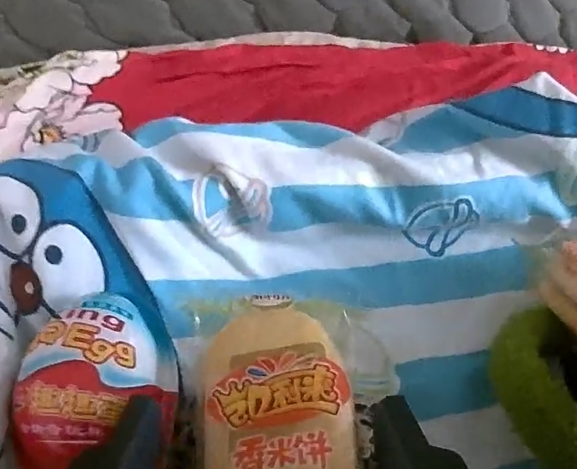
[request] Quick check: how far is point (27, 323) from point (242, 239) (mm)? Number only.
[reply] 85
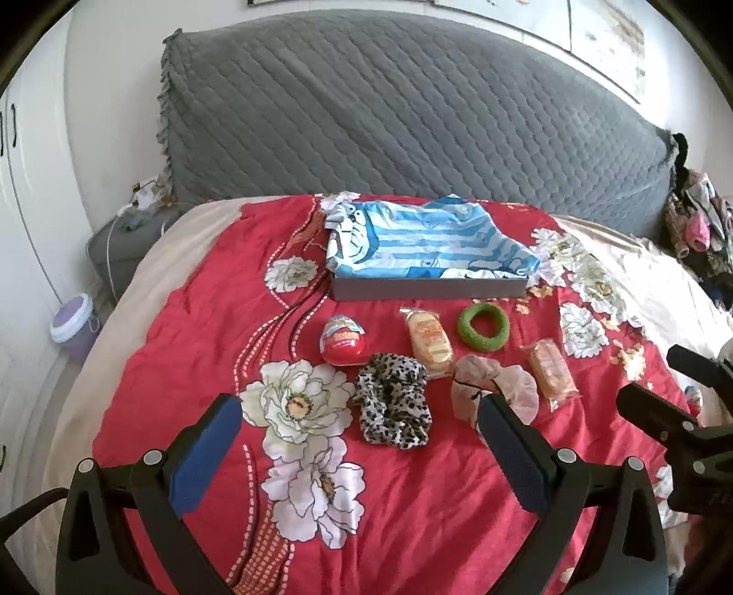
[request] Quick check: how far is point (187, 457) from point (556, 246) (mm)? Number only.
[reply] 690
